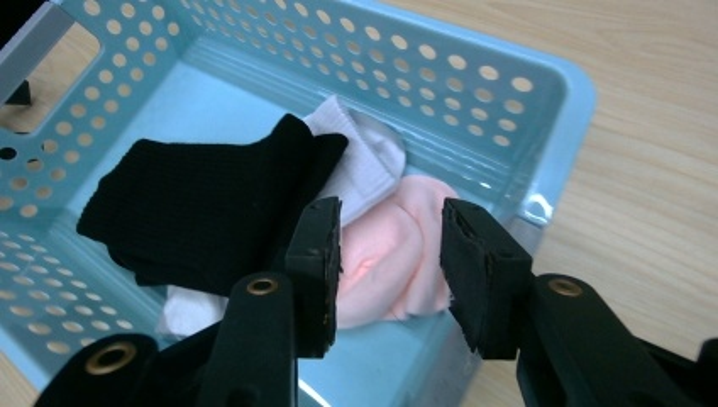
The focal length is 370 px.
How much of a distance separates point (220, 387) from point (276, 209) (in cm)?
14.5

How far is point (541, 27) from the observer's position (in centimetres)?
24.3

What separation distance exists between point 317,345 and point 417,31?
0.464ft

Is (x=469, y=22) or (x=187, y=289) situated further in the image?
(x=469, y=22)

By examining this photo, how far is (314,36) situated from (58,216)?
0.226 meters

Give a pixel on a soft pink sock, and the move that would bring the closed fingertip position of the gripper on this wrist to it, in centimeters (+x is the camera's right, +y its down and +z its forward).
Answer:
(393, 255), offset (0.9, 2.0, 7.8)

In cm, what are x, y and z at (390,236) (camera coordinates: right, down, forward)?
(1.7, 1.8, 20.1)

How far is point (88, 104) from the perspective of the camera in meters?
0.253

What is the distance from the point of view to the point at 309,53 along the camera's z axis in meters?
0.230

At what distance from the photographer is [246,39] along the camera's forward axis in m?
0.260

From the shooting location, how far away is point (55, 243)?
0.841 feet

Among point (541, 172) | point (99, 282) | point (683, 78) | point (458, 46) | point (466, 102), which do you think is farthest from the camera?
point (99, 282)

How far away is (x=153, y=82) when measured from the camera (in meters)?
0.283

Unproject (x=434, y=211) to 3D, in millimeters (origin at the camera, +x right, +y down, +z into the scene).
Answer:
(41, 4, 200)

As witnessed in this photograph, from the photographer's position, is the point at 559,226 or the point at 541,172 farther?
the point at 559,226

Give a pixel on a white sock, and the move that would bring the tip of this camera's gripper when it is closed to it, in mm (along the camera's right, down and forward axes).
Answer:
[368, 161], offset (-3, -29, 88)

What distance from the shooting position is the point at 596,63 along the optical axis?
0.746 feet

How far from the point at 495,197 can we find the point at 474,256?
0.139 metres

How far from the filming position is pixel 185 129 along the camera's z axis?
272 millimetres

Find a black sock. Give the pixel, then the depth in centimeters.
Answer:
[198, 207], 20.9 centimeters
